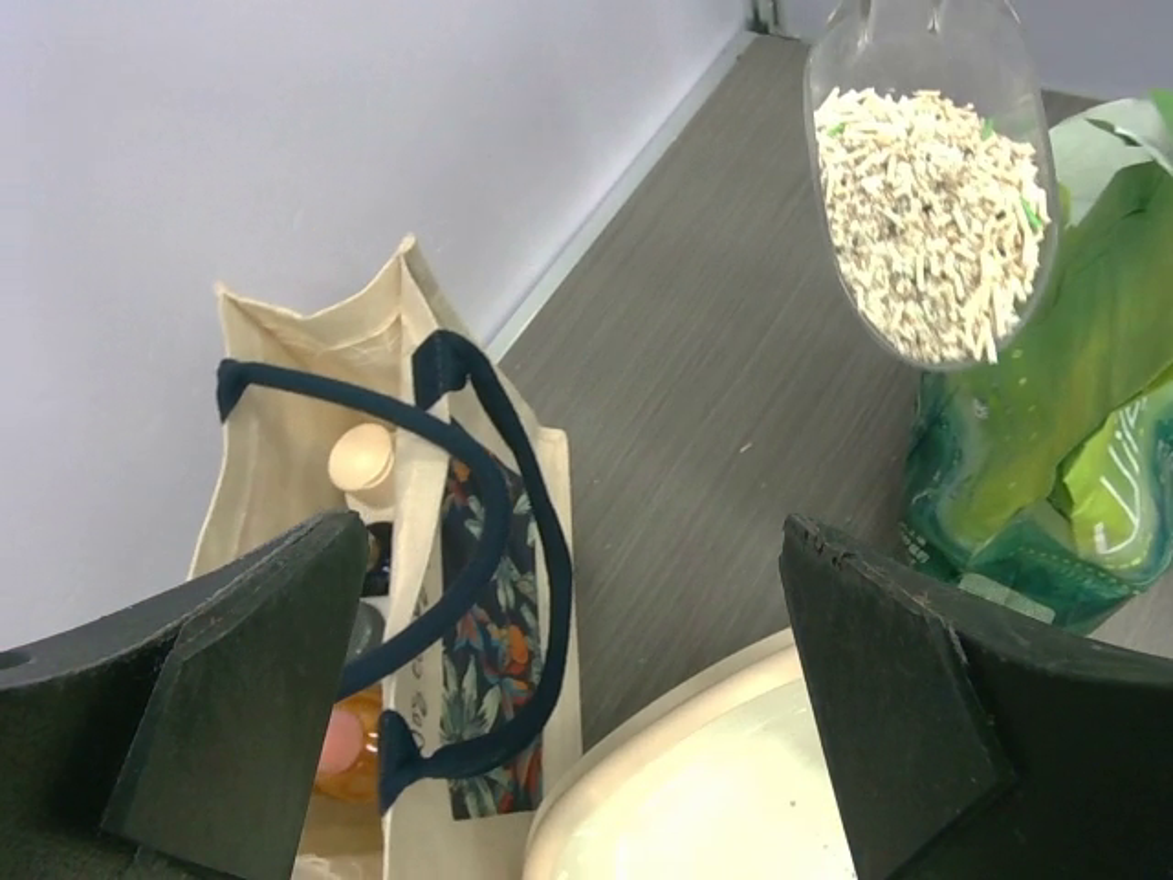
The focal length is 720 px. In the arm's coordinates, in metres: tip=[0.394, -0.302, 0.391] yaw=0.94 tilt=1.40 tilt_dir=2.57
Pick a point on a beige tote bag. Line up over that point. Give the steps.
Beige tote bag: at (466, 825)
Spot straight below the gripper: (736, 706)
Error right in the image ≈ -0.142 m
Error up in the image ≈ -0.049 m
Image right, in the arm's axes = (cos(yaw), sin(yaw)) = (cos(0.94), sin(0.94)) = (0.590, 0.808)
Image up, in the arm's axes = (-sin(yaw), cos(yaw)) = (-0.808, 0.590)
Move = error right × image right + error up × image up = -0.142 × (0.590, 0.808) + (-0.049) × (-0.808, 0.590) = (-0.044, -0.144) m
New position = tip + move = (0.394, -0.302) + (-0.044, -0.144) = (0.350, -0.446) m
Length of the move = √((-0.044)² + (-0.144)²) = 0.151 m
Lined up already (within 0.02 m)? 0.151 ≥ 0.02, so no
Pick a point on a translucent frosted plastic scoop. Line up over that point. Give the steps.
Translucent frosted plastic scoop: at (959, 50)
Spot straight below the gripper: (736, 706)
Error right in the image ≈ 0.108 m
Error up in the image ≈ 0.133 m
Image right, in the arm's axes = (cos(yaw), sin(yaw)) = (cos(0.94), sin(0.94)) = (0.590, 0.808)
Image up, in the arm's axes = (-sin(yaw), cos(yaw)) = (-0.808, 0.590)
Move = error right × image right + error up × image up = 0.108 × (0.590, 0.808) + 0.133 × (-0.808, 0.590) = (-0.044, 0.166) m
New position = tip + move = (0.394, -0.302) + (-0.044, 0.166) = (0.350, -0.136) m
Length of the move = √((-0.044)² + 0.166²) = 0.172 m
Lined up already (within 0.02 m)? 0.172 ≥ 0.02, so no
